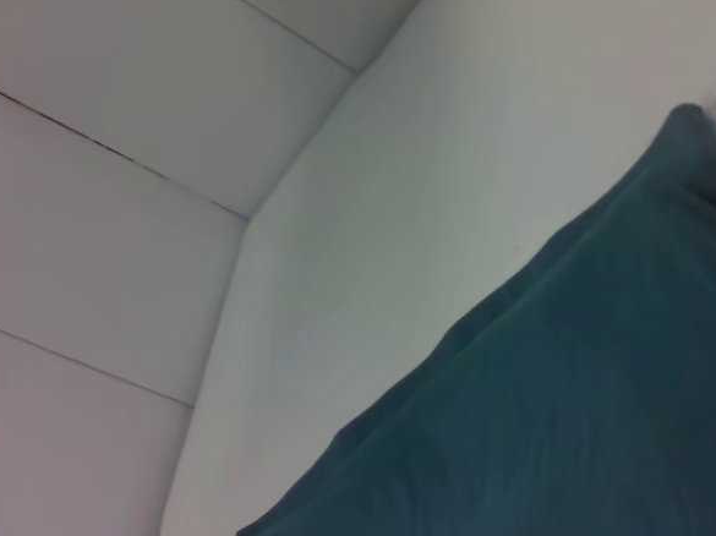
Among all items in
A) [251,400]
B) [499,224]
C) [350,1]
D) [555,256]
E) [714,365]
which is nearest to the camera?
[714,365]

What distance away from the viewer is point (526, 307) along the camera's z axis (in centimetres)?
45.2

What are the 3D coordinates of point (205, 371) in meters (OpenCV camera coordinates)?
(-0.241, 0.163, 1.172)

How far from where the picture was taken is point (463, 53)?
759 millimetres

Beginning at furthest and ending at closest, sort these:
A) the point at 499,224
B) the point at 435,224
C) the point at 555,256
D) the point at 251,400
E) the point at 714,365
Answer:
1. the point at 251,400
2. the point at 435,224
3. the point at 499,224
4. the point at 555,256
5. the point at 714,365

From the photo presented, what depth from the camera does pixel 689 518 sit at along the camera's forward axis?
29.1cm

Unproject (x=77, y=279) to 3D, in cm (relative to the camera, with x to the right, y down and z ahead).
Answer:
(-42.5, 1.8, 113.6)

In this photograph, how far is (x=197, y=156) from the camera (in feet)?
4.131

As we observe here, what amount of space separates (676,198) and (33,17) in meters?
0.998

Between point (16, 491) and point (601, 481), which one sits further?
point (16, 491)

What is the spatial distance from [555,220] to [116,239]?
0.895m

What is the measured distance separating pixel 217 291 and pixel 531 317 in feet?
2.896

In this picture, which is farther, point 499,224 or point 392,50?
point 392,50

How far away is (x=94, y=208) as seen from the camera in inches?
47.53

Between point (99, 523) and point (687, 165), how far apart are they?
881mm

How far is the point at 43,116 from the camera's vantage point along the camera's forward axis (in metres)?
1.223

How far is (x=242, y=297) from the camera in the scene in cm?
115.1

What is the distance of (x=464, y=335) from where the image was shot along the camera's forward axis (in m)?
0.505

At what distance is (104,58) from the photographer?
112.3 cm

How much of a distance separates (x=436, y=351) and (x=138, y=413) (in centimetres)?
68.8

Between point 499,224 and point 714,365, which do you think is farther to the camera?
point 499,224

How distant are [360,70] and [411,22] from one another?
0.127 meters

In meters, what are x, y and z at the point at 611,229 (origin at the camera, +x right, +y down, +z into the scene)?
(0.140, -0.021, 0.411)
